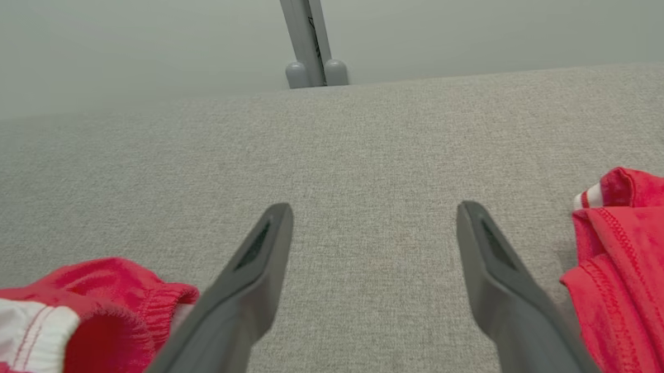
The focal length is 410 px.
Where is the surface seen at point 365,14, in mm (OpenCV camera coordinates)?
(54, -282, 655)

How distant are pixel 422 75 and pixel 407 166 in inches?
18.82

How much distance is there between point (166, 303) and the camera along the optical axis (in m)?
0.202

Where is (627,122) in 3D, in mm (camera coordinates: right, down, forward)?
(218, -47, 279)

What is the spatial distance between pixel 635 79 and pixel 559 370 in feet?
1.219

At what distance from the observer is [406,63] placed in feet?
2.296

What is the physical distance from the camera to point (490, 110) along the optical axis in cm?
31.9

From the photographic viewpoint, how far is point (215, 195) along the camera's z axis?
0.295 metres

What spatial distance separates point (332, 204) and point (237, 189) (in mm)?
74

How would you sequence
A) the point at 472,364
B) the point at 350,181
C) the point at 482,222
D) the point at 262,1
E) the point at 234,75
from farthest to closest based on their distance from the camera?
the point at 234,75
the point at 262,1
the point at 350,181
the point at 472,364
the point at 482,222

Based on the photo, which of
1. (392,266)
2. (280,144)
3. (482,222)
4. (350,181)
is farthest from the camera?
(280,144)

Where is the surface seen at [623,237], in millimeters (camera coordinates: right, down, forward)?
(126, 22, 164)

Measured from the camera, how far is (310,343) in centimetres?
20.0

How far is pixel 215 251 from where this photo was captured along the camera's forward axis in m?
0.254

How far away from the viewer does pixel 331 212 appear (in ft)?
0.854

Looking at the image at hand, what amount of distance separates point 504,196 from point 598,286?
9.6 cm

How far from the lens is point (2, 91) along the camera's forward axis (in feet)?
2.856

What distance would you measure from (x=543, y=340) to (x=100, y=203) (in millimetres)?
321

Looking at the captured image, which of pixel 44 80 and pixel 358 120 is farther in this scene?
pixel 44 80

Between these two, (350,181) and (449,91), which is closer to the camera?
(350,181)

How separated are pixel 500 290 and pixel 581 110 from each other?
0.287m

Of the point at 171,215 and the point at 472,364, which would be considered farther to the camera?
the point at 171,215

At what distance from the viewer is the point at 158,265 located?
0.836 feet
